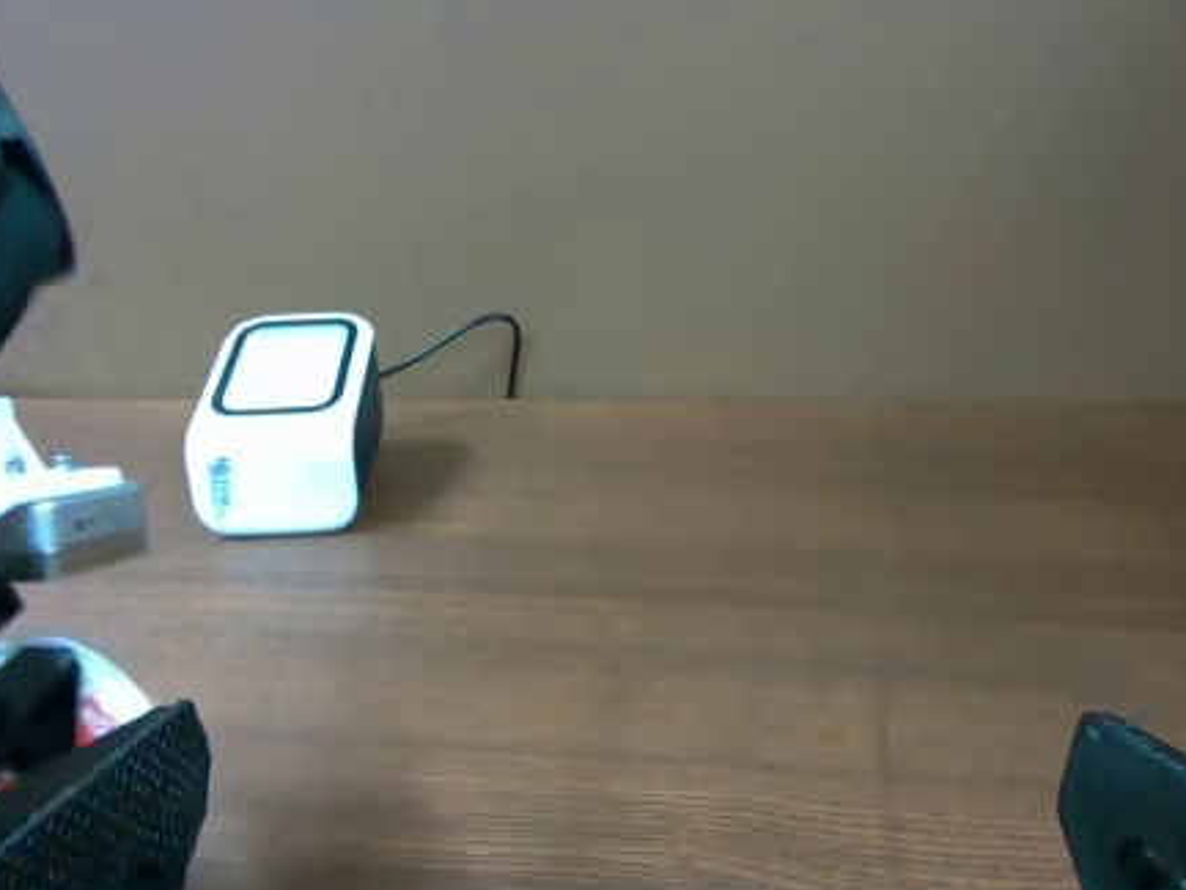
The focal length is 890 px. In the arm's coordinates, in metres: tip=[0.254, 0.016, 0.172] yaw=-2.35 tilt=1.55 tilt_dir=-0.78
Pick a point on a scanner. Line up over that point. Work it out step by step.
Scanner: at (286, 427)
Going straight down, the gripper lands: below the picture
Error right in the picture ≈ -0.189 m
Error up in the picture ≈ 0.350 m
Picture right, in the arm's axes = (cos(yaw), sin(yaw)) = (cos(-2.35), sin(-2.35)) = (-0.703, -0.711)
Picture up, in the arm's axes = (-sin(yaw), cos(yaw)) = (0.711, -0.703)
Move = error right × picture right + error up × picture up = -0.189 × (-0.703, -0.711) + 0.350 × (0.711, -0.703) = (0.382, -0.112) m
Target = tip + move = (0.254, 0.016) + (0.382, -0.112) = (0.636, -0.096) m
Distance to move = √(0.382² + (-0.112)²) = 0.398 m
Lined up before moving (within 0.02 m)? 0.398 ≥ 0.02, so no
